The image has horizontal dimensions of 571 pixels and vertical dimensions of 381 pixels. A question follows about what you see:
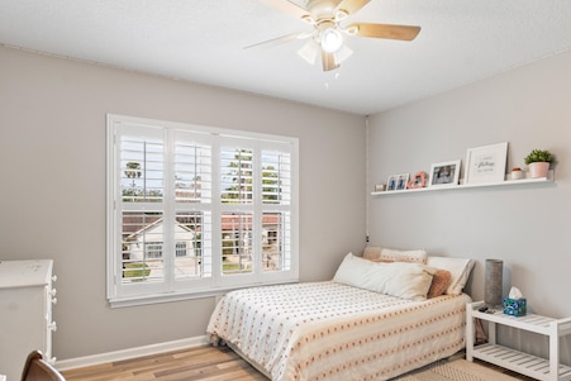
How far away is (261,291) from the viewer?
3361 mm

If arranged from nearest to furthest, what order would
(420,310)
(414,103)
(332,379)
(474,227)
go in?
(332,379)
(420,310)
(474,227)
(414,103)

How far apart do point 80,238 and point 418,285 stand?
288 centimetres

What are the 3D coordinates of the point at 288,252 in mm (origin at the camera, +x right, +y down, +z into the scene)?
(26, 695, 3994)

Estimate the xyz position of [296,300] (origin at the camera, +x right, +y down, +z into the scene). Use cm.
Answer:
(10, 95, 308)

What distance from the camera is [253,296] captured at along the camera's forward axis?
3.19 meters

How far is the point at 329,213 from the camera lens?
4328 mm

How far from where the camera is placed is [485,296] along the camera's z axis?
10.3ft

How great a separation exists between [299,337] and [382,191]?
2.42 metres

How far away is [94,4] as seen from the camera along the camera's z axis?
2.26 m

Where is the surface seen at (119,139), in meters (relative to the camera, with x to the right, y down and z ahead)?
(-1.43, -0.43, 3.16)

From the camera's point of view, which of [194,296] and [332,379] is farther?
[194,296]

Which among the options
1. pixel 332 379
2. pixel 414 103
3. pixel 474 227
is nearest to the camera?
pixel 332 379

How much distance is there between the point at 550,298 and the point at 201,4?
332cm

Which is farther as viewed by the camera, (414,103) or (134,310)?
(414,103)

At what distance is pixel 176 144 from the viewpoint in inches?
134

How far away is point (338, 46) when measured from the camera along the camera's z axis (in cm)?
217

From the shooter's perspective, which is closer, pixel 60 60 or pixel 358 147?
pixel 60 60

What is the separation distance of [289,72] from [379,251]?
2.26 meters

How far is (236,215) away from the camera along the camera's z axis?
3672mm

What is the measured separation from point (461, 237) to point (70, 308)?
3.56 meters

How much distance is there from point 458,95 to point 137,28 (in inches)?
115

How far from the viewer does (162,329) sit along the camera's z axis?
322 cm
